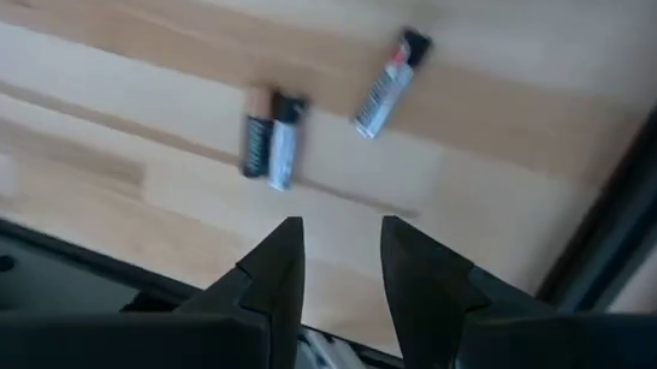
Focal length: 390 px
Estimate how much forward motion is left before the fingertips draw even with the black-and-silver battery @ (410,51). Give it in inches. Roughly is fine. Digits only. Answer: 3
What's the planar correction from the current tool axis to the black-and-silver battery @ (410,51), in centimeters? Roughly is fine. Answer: right by 4 and up by 4
